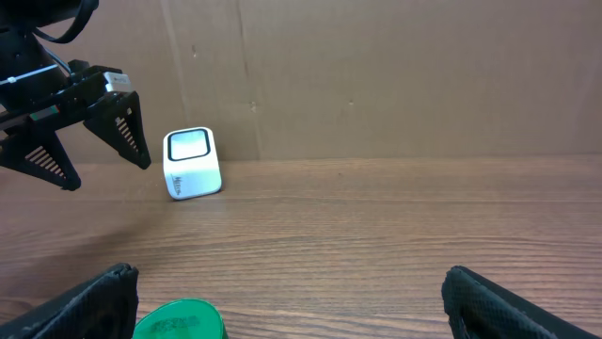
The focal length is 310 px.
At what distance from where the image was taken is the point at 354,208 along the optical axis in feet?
1.522

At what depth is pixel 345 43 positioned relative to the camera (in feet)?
1.773

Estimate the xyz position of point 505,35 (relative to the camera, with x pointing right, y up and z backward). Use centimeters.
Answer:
(34.4, 22.1, -50.1)

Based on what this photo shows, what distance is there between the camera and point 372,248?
38.0 centimetres

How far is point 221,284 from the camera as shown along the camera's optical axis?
1.129 feet

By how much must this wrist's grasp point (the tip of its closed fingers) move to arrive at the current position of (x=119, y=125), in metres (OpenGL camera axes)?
(-0.185, 0.079, -0.219)

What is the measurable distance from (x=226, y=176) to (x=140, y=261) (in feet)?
0.790

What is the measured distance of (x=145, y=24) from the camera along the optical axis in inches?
22.50

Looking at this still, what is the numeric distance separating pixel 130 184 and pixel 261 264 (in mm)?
376

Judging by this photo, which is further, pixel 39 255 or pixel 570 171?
pixel 570 171

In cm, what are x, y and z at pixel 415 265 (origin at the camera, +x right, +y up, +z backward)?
(13.4, -11.1, -35.0)

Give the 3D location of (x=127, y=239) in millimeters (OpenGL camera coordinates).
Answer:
(-244, -102, -433)

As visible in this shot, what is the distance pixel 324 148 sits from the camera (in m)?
0.631

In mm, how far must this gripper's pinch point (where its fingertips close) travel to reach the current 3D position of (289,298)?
248

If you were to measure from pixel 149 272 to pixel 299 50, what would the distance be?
0.430 meters

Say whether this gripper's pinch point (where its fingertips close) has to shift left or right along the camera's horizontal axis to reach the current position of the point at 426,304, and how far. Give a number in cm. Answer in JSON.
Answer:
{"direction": "right", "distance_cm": 12.7}

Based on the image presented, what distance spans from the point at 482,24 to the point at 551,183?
11.08 inches

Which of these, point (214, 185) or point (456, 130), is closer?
point (214, 185)

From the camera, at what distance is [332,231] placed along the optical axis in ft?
1.368

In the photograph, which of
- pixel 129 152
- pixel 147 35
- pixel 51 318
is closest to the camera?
pixel 51 318

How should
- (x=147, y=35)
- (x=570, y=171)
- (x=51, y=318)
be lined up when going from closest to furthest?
(x=51, y=318), (x=570, y=171), (x=147, y=35)

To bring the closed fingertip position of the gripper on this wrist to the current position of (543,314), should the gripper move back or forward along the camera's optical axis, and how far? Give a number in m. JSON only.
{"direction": "back", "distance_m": 0.030}

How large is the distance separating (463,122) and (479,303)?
57.3cm

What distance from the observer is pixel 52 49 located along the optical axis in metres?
0.619

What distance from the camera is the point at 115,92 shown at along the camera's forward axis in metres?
0.309

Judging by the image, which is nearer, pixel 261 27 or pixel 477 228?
pixel 477 228

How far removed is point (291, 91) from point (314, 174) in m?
0.166
